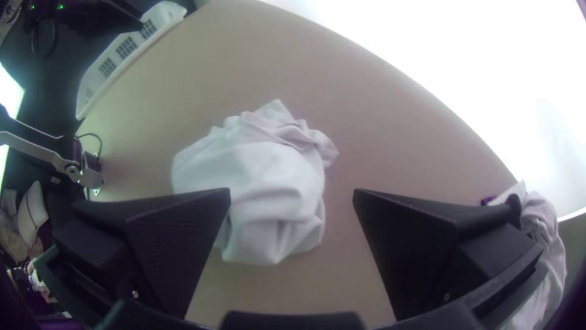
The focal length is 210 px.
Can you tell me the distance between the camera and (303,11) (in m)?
0.509

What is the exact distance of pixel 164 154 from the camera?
1.182 ft

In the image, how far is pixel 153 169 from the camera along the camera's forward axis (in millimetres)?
350

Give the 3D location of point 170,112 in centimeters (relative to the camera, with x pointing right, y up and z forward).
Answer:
(-26.8, 6.1, 39.9)

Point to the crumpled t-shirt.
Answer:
(263, 178)

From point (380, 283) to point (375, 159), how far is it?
20.7 cm

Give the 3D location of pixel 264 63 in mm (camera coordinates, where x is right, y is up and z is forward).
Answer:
(-64, 164, 427)

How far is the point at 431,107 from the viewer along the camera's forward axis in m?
0.361

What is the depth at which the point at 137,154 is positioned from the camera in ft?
1.203

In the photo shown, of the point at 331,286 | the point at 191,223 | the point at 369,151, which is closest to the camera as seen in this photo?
the point at 191,223

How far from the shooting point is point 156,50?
1.643 feet

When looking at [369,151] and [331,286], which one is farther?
[369,151]

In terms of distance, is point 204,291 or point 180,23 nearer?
point 204,291

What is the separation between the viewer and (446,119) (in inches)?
13.68

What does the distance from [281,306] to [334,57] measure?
0.478 meters

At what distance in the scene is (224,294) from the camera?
0.257m

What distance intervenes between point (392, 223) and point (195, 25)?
26.84 inches

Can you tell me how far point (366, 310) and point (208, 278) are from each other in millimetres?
259
